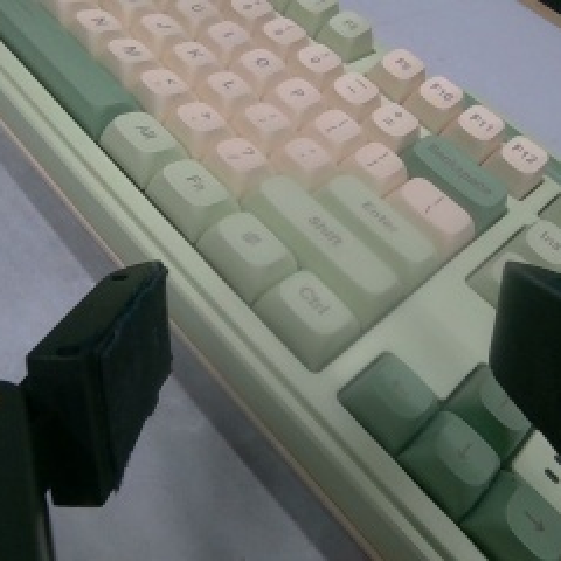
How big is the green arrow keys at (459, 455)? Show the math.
Actual size ~ 1.7 cm
Edge pixels: (425, 490), (479, 436)
Size in pixels = sqrt((479 - 425)**2 + (490 - 436)**2) = 76 px
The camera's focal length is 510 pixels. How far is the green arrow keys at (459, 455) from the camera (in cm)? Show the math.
Depth = focal length * actual size / size in pixels = 510 * 1.7 / 76 = 11.4 cm
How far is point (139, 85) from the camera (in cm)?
15.9
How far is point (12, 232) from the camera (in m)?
0.148
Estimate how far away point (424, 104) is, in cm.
18.4
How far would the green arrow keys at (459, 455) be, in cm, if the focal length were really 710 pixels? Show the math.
Depth = focal length * actual size / size in pixels = 710 * 1.7 / 76 = 15.9 cm
